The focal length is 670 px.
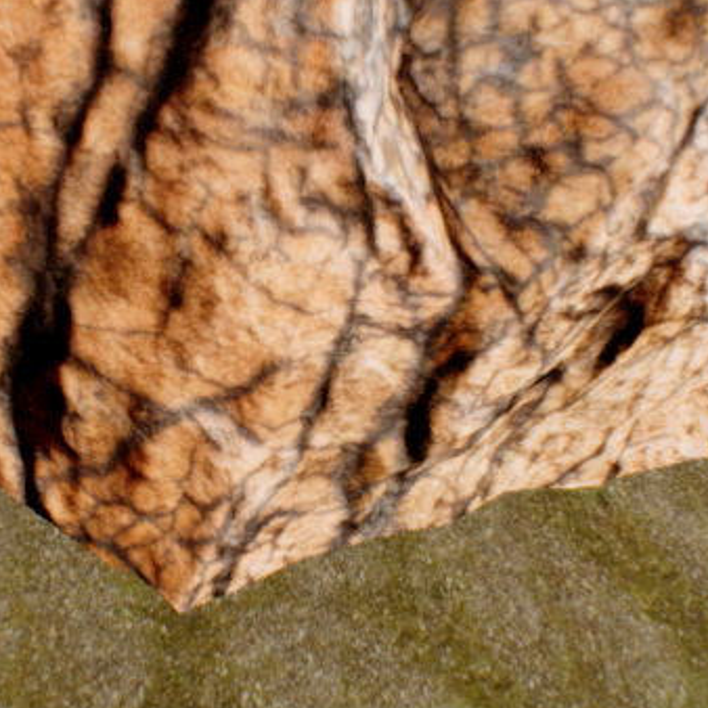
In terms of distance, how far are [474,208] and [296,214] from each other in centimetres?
187

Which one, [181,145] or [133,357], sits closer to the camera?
[181,145]

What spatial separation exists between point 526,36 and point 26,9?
479 centimetres

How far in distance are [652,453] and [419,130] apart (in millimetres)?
6654

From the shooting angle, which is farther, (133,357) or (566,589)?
(566,589)

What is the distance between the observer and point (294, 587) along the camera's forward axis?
28.5ft

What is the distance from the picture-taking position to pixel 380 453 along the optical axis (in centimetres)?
809

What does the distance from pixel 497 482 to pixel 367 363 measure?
3362 mm

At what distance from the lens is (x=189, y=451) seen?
746cm

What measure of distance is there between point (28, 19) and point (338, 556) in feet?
23.7

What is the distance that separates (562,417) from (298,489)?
143 inches

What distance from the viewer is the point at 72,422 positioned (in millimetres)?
7544

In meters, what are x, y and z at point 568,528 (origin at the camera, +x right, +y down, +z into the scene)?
(2.95, 2.47, 10.18)

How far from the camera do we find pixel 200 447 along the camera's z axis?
24.4 ft

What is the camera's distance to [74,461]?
776cm

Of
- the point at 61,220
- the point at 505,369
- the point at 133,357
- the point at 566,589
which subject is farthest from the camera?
the point at 566,589

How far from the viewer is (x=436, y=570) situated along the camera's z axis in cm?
933

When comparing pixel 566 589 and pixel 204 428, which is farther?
pixel 566 589

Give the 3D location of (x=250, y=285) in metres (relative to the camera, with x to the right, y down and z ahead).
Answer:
(-1.07, -0.69, 6.58)

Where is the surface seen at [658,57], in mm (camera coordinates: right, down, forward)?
(2806, -2808, 6665)

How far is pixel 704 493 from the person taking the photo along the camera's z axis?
36.4 feet

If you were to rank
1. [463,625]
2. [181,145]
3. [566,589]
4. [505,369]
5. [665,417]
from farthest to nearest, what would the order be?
[665,417]
[566,589]
[463,625]
[505,369]
[181,145]

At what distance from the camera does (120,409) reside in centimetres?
729
